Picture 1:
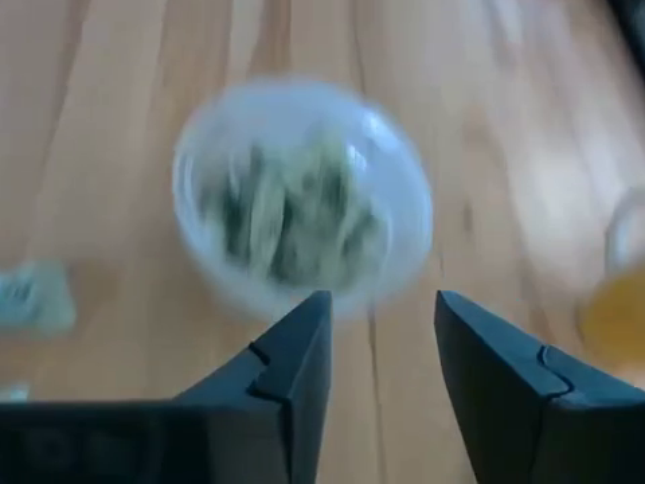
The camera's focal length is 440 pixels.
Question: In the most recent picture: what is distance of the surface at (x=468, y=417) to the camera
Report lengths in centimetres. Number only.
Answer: 8.7

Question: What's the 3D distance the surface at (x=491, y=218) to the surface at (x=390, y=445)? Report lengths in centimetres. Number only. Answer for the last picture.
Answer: 17.5

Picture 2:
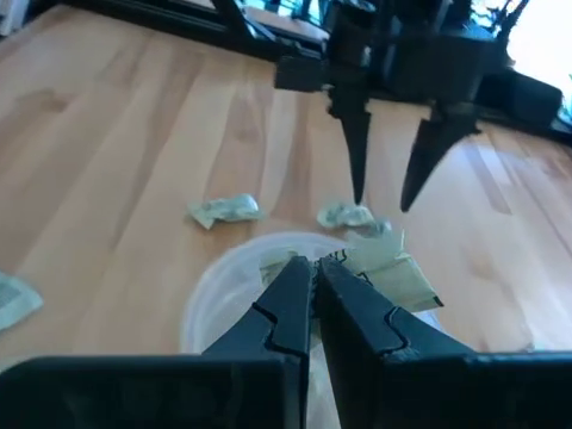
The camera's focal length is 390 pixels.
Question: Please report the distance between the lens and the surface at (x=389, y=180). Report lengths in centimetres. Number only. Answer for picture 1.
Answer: 20.3

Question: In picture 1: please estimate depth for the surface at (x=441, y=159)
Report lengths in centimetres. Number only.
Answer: 32.3

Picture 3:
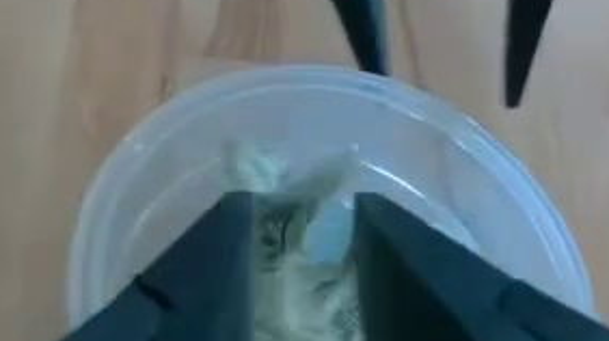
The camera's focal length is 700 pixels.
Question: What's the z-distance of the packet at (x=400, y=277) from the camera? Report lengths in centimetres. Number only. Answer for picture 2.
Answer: 11.4

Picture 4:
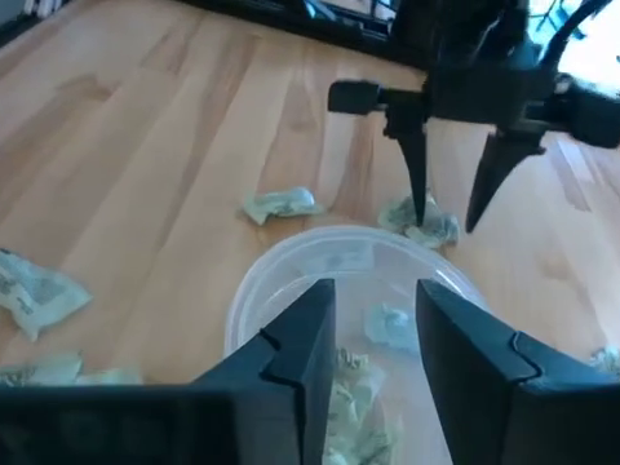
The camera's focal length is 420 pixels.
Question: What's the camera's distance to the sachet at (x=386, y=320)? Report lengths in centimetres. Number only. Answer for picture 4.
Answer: 25.1

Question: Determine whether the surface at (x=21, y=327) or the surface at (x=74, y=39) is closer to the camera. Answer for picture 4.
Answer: surface at (x=21, y=327)

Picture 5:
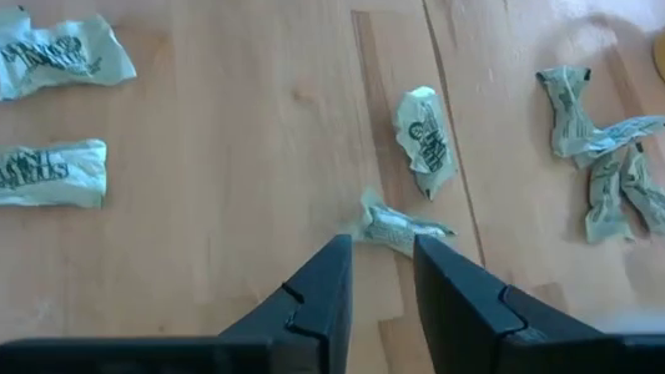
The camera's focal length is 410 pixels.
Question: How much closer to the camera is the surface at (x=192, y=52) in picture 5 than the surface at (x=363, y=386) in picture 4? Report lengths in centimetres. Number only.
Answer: 3.5

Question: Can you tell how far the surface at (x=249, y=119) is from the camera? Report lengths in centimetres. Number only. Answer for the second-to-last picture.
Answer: 36.9

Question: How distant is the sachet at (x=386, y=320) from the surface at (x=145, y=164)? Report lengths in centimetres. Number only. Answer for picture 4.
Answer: 19.9

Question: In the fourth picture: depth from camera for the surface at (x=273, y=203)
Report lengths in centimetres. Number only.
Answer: 30.0

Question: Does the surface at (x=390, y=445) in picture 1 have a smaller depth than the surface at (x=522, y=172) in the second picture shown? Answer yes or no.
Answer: yes

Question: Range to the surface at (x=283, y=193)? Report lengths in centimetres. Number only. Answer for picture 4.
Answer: 30.9

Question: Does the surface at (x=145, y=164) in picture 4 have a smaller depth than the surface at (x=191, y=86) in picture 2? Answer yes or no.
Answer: yes

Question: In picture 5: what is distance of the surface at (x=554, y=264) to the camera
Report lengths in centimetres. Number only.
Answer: 20.2

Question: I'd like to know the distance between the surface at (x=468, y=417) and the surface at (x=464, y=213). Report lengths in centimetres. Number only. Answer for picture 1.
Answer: 24.0

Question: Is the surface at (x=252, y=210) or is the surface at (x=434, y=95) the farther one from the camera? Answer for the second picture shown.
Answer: surface at (x=252, y=210)

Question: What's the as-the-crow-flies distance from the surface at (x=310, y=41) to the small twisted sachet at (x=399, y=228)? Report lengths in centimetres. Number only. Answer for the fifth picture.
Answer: 10.2

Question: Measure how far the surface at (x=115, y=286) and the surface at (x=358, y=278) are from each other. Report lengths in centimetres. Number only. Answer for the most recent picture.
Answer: 9.7

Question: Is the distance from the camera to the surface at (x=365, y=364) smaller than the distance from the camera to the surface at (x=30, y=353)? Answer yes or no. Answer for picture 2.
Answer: yes

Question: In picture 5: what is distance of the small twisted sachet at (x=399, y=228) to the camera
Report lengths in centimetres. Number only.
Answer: 18.0

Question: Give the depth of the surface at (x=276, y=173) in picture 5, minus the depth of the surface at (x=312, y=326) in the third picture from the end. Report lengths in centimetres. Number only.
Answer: 2.8

